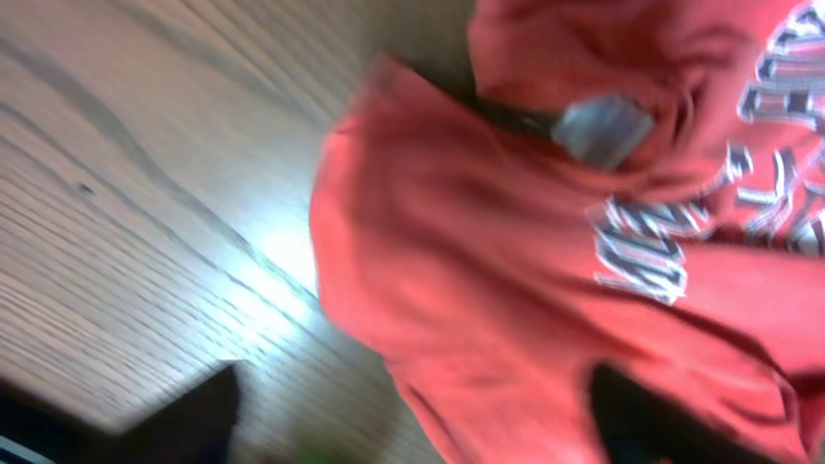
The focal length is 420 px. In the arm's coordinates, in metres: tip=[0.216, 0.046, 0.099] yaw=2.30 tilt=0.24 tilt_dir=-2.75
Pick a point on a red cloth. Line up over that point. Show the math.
Red cloth: at (520, 266)
Where the gripper would land: (395, 248)
Offset right in the image ≈ 0.062 m
Offset up in the image ≈ -0.009 m
Image right, in the arm's axes = (cos(yaw), sin(yaw)) = (cos(2.30), sin(2.30)) = (-0.666, 0.746)
Image up, in the arm's axes = (-sin(yaw), cos(yaw)) = (-0.746, -0.666)
Move = offset right × image right + offset up × image up = 0.062 × (-0.666, 0.746) + (-0.009) × (-0.746, -0.666) = (-0.035, 0.052) m
New position = tip + move = (0.216, 0.046) + (-0.035, 0.052) = (0.181, 0.098) m
Distance to move = √((-0.035)² + 0.052²) = 0.063 m
Lined up before moving (within 0.02 m)? 0.063 ≥ 0.02, so no
